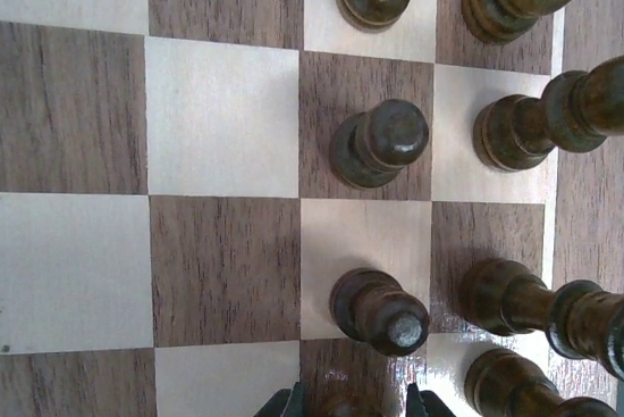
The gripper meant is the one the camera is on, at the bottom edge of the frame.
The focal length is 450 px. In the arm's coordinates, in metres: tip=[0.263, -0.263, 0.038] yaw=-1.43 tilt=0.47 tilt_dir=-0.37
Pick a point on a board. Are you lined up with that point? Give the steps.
Board: pixel (177, 228)
Where the gripper would land: (357, 413)
Offset right in the picture ~ -0.037 m
Offset up in the picture ~ 0.040 m
Picture right, in the arm's axes = (cos(yaw), sin(yaw)) = (cos(-1.43), sin(-1.43)) = (0.140, -0.990)
Picture up, in the arm's axes = (-sin(yaw), cos(yaw)) = (0.990, 0.140)
Move = offset right * picture right + offset up * picture up = -0.037 * (0.140, -0.990) + 0.040 * (0.990, 0.140) = (0.034, 0.042) m
Goal = tip + move = (0.263, -0.263) + (0.034, 0.042) = (0.297, -0.221) m
Distance to move = sqrt(0.034**2 + 0.042**2) = 0.054 m
Lined up (within 0.02 m)? 0.054 >= 0.02, so no
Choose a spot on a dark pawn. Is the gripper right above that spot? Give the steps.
Dark pawn: pixel (373, 143)
Where the gripper would land: (357, 413)
Offset right in the picture ~ -0.003 m
Offset up in the picture ~ 0.053 m
Picture right, in the arm's axes = (cos(yaw), sin(yaw)) = (cos(-1.43), sin(-1.43)) = (0.140, -0.990)
Picture up, in the arm's axes = (-sin(yaw), cos(yaw)) = (0.990, 0.140)
Move = offset right * picture right + offset up * picture up = -0.003 * (0.140, -0.990) + 0.053 * (0.990, 0.140) = (0.052, 0.010) m
Goal = tip + move = (0.263, -0.263) + (0.052, 0.010) = (0.315, -0.253) m
Distance to move = sqrt(0.052**2 + 0.010**2) = 0.053 m
Lined up (within 0.02 m)? 0.053 >= 0.02, so no
